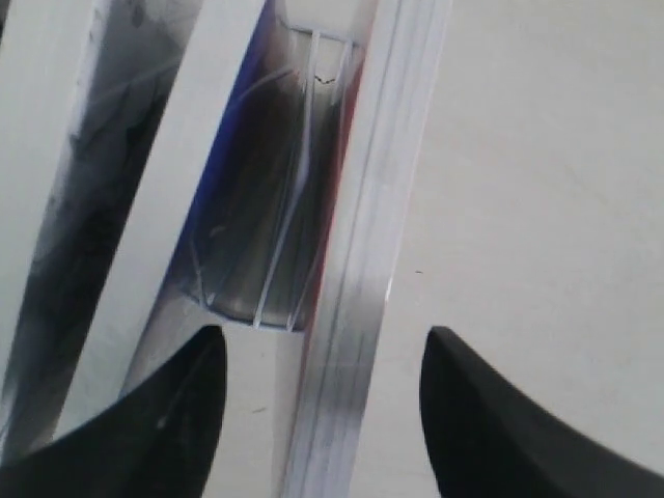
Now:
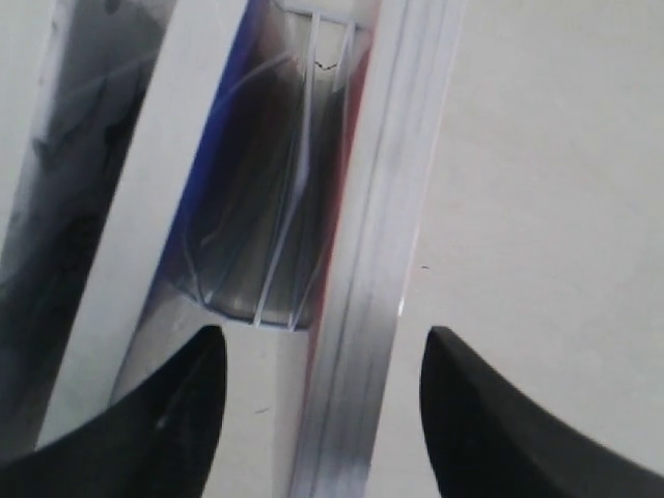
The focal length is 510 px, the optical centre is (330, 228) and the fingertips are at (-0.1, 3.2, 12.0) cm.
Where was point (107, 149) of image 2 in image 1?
[128, 149]
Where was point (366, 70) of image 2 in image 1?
[359, 74]
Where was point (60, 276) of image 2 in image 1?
[84, 260]
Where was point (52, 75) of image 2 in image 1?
[87, 78]
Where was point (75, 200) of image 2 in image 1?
[99, 192]
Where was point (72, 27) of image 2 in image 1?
[104, 37]
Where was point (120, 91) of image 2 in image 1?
[140, 98]
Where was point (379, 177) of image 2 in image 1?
[369, 181]
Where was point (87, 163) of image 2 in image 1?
[111, 159]
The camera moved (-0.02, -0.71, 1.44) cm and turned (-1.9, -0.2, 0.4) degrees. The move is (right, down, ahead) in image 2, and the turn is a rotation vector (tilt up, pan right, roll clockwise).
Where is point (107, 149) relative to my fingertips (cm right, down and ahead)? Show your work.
Match in image 1: (128, 149)
Lens distortion: small
Corrected for the turn = (128, 149) rotated by (1.9, 0.2, -0.4) degrees = (128, 133)
Disparity in x = 128 - 107 = 21 px
Pixels from centre = 128 - 330 = -202 px
Depth = (focal length * move right - pixels from centre * move ahead) / disparity = (510 * (-0.02) - (-202) * 1.44) / 21 = (-10.2 - (-290.88)) / 21 = 280.68 / 21 = 13.4 cm
Right of the camera = (x - centre x) * depth / focal length = (107 - 330) * 13.4 / 510 = -5.9 cm
Down from the camera = (y - centre y) * depth / focal length = (149 - 228) * 13.4 / 510 = -2.1 cm
From the fingertips = (right, down, depth) - fingertips = (-5.9, -2.1, 13.4) - (-0.1, 3.2, 12.0) = (-5.8, -5.3, 1.4) cm
If I closed now, would that point be between the fingertips? no
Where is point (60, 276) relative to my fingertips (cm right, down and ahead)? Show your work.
Match in image 1: (84, 260)
Lens distortion: small
Corrected for the turn = (84, 260) rotated by (1.9, 0.2, -0.4) degrees = (87, 245)
Disparity in y = 245 - 276 = -31 px
Pixels from centre = 245 - 228 = 17 px
Depth = (focal length * move down - pixels from centre * move ahead) / disparity = (510 * (-0.71) - 17 * 1.44) / (-31) = (-362.1 - 24.48) / (-31) = -386.58 / (-31) = 12.5 cm
Right of the camera = (x - centre x) * depth / focal length = (60 - 330) * 12.5 / 510 = -6.6 cm
Down from the camera = (y - centre y) * depth / focal length = (276 - 228) * 12.5 / 510 = 1.2 cm
From the fingertips = (right, down, depth) - fingertips = (-6.6, 1.2, 12.5) - (-0.1, 3.2, 12.0) = (-6.5, -2.0, 0.5) cm
If I closed now, would that point be between the fingertips? no
